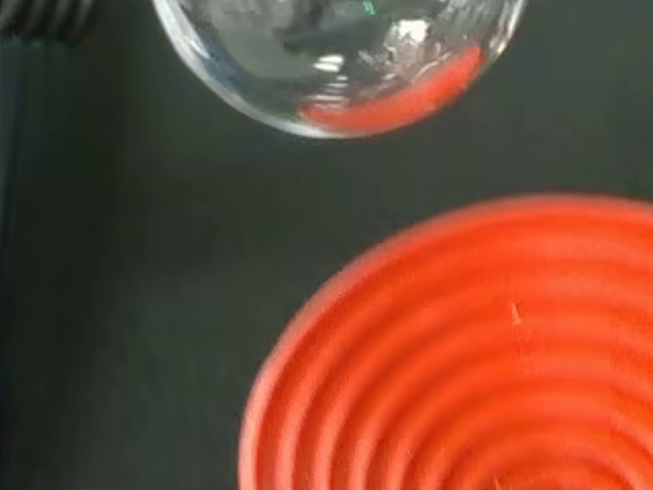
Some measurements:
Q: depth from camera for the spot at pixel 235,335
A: 0.290 meters
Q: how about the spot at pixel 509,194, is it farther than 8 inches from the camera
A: yep
